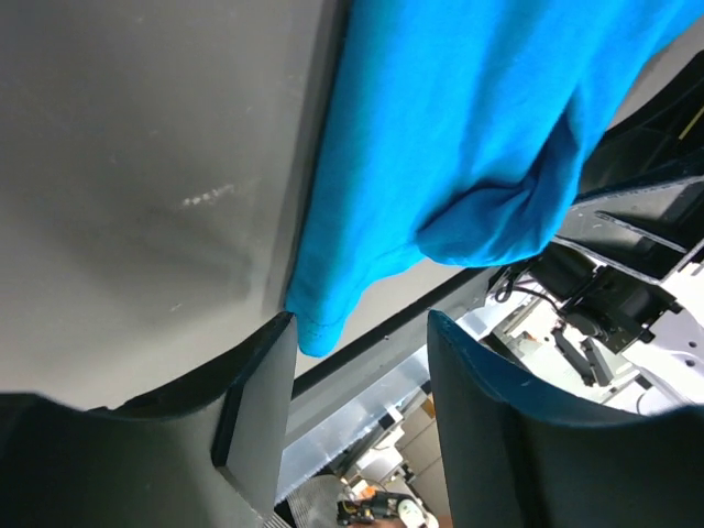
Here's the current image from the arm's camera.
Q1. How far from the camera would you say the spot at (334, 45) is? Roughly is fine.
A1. 94 millimeters

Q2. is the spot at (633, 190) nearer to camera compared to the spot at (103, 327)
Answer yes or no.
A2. No

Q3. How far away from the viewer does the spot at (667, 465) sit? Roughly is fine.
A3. 36 millimeters

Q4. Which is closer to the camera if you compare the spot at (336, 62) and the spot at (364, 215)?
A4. The spot at (336, 62)

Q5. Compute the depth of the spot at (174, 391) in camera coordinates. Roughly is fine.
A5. 79 millimeters

